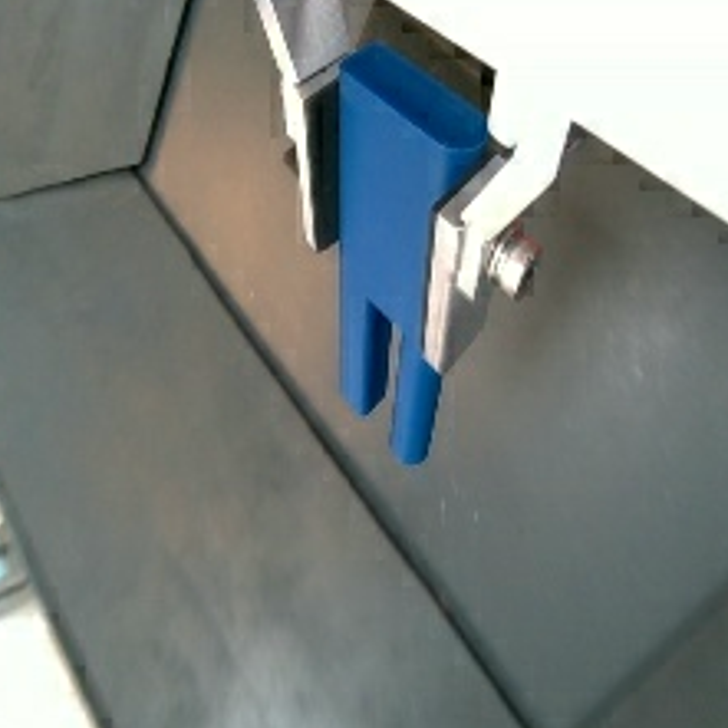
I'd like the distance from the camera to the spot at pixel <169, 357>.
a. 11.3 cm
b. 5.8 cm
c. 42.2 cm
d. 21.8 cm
c
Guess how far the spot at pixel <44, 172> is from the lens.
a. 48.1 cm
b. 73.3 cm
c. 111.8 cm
a
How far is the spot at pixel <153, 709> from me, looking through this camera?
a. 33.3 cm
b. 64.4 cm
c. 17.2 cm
a
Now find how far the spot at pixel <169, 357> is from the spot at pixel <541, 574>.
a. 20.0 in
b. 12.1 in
b
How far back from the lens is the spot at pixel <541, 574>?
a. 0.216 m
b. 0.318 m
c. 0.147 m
b
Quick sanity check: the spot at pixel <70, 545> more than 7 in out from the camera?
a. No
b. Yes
b
